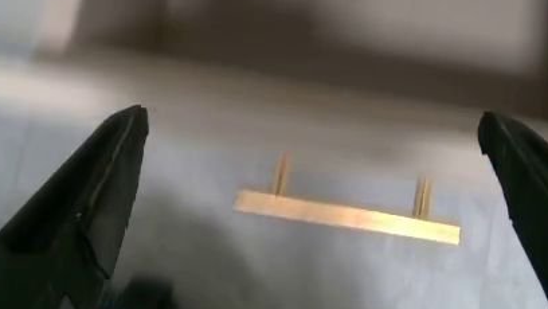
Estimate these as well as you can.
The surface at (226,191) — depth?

707 millimeters

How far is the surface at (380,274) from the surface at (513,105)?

408 millimeters

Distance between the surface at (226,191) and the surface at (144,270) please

180 millimeters

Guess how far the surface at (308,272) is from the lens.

695 millimeters

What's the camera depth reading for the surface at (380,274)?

691 millimeters

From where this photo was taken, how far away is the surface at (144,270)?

708 millimeters

